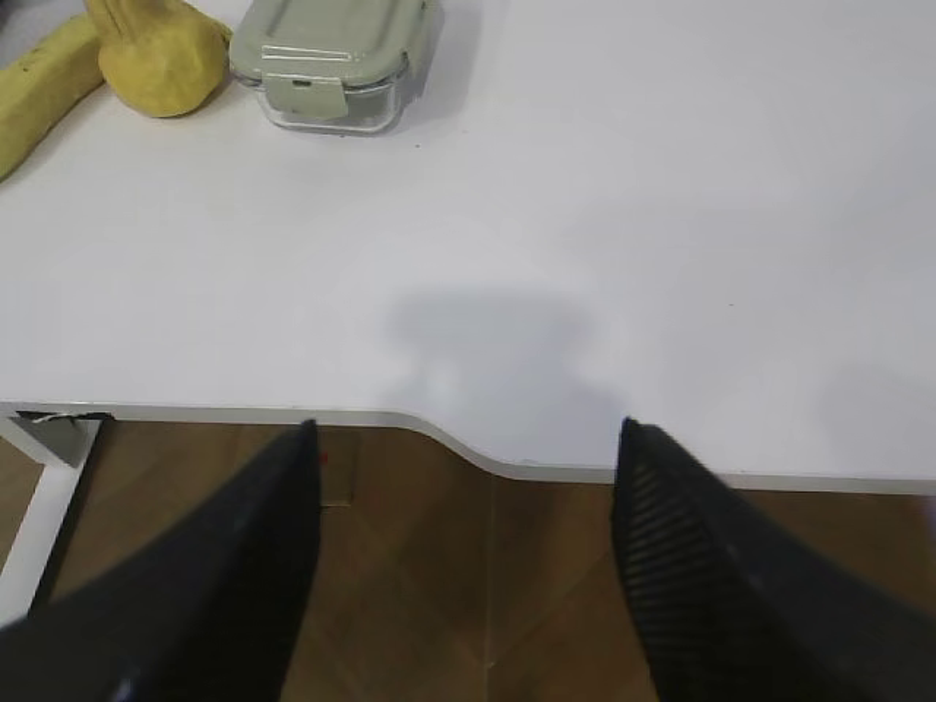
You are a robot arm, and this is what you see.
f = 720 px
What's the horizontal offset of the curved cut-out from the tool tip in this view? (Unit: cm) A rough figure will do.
right 2
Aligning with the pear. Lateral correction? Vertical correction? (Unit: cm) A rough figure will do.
left 17 / up 4
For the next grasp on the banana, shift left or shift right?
left
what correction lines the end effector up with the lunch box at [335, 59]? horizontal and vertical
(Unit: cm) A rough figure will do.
left 6 / up 4
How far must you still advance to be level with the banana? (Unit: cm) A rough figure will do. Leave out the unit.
36
